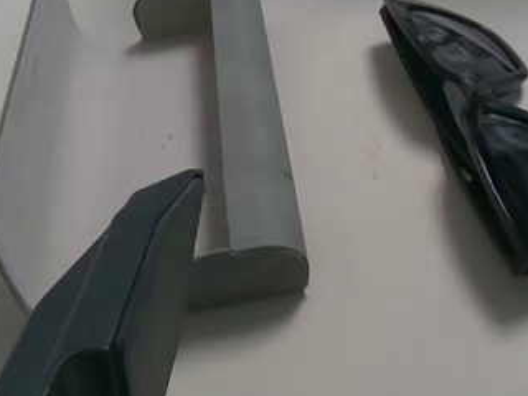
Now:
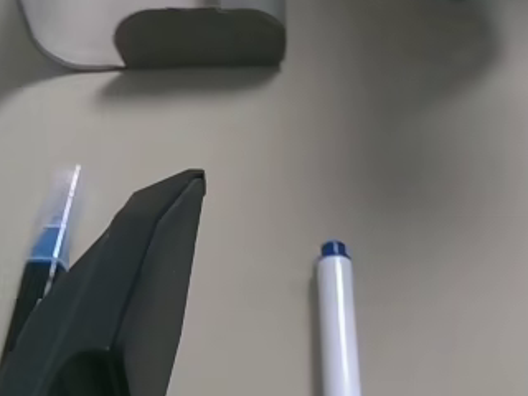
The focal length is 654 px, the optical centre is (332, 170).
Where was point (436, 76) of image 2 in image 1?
[478, 278]
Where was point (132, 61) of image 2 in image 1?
hidden
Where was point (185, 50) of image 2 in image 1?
[196, 294]
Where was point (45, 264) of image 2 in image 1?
out of view
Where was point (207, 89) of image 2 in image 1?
[226, 334]
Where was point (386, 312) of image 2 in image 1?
out of view
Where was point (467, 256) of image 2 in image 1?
out of view
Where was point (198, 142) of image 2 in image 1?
out of view
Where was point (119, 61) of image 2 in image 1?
hidden
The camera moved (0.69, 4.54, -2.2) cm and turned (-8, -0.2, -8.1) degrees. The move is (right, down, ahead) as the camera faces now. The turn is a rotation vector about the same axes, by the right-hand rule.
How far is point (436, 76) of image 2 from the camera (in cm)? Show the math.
In image 1: (478, 278)
Lens distortion: small
Corrected for the turn = (478, 278) rotated by (8, 0.2, 8.1) degrees = (468, 205)
Parallax in y = 205 - 76 = 129 px
Pixels from centre = 205 - 170 = 35 px
Depth = (focal length × move down - pixels from centre × move ahead) / parallax = (654 × 4.54 - 35 × (-2.2)) / 129 = (2969.16 - (-77)) / 129 = 3046.16 / 129 = 23.6 cm
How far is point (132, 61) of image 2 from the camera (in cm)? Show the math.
In image 1: hidden, so can't triangulate
Estimated depth ≈ 22.9 cm
